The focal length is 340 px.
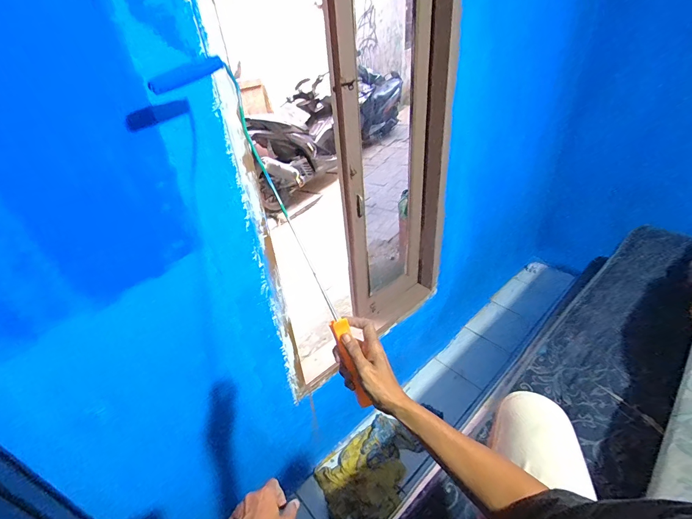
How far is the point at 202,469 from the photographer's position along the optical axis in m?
0.90

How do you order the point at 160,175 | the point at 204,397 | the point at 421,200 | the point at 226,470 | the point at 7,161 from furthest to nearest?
the point at 421,200
the point at 226,470
the point at 204,397
the point at 160,175
the point at 7,161

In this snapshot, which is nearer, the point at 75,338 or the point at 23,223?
the point at 23,223

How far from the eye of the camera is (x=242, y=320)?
2.717ft

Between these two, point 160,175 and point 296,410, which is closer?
point 160,175

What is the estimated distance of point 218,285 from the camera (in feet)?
2.45

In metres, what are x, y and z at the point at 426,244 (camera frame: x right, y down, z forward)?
(0.326, -0.060, 1.391)

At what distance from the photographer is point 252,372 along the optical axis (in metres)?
0.92

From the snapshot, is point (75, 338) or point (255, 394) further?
point (255, 394)

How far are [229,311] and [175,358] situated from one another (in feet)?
0.51

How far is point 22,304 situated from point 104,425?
315 millimetres

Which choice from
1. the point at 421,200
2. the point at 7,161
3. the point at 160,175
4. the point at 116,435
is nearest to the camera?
the point at 7,161

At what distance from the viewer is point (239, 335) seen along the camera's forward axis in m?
0.84

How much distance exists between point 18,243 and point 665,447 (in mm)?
1213

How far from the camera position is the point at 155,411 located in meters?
0.77

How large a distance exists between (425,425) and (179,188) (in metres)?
0.56

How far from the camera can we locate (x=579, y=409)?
2.939 ft

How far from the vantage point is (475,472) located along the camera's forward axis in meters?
0.42

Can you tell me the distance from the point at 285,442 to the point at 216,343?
52.5 centimetres

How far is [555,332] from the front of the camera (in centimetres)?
104.7

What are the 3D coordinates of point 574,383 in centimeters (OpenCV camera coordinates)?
(62.2, 33.7, 93.2)

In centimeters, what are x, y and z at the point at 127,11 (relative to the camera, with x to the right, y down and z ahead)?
(-31.1, -35.3, 48.5)

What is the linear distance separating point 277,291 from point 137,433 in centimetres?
43.7
